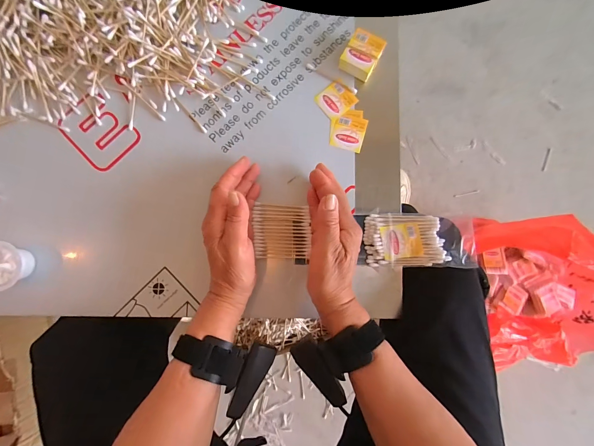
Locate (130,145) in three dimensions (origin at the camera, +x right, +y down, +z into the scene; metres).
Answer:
(-0.208, -0.097, 0.361)

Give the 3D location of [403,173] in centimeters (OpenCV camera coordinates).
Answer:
(29.0, -13.5, 78.6)

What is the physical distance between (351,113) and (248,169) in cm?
14.8

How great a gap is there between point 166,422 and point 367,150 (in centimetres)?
34.1

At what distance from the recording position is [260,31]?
372mm

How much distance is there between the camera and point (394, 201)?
359mm

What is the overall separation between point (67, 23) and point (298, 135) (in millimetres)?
298

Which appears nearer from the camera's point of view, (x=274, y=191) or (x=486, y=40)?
(x=274, y=191)

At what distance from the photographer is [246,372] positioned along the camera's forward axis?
0.943ft

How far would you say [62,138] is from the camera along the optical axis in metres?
0.357

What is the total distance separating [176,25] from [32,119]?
213 millimetres

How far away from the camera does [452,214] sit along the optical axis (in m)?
0.796

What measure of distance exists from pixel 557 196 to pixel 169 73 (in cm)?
100.1

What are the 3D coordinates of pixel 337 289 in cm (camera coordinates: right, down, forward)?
(3.9, 6.4, 27.8)

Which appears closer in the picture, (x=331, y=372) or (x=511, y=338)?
(x=331, y=372)

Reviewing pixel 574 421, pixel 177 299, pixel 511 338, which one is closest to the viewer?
pixel 177 299

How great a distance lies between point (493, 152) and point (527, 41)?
381 millimetres

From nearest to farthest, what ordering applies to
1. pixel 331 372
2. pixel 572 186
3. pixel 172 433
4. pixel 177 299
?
1. pixel 172 433
2. pixel 331 372
3. pixel 177 299
4. pixel 572 186

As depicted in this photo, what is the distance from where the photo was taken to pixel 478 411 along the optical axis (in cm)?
28.8

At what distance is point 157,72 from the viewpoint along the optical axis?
35.2 cm

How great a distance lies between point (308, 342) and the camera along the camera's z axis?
11.84 inches

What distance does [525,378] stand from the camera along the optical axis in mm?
782
